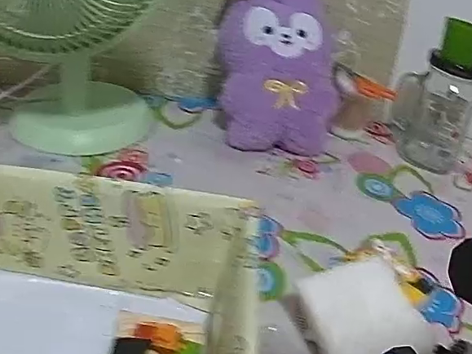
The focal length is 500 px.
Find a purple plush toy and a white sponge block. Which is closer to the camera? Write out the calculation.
Purple plush toy: pixel (281, 62), depth ≈ 50.0 cm
White sponge block: pixel (363, 316), depth ≈ 28.3 cm
Comparison: 28.3 < 50.0
Closer to the camera: white sponge block
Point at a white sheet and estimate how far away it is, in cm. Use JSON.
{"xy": [43, 325], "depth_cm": 30.2}
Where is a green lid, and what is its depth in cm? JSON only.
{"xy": [463, 42], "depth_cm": 45.0}
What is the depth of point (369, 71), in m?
0.602
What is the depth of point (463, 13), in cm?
54.0
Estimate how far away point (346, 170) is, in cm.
51.2
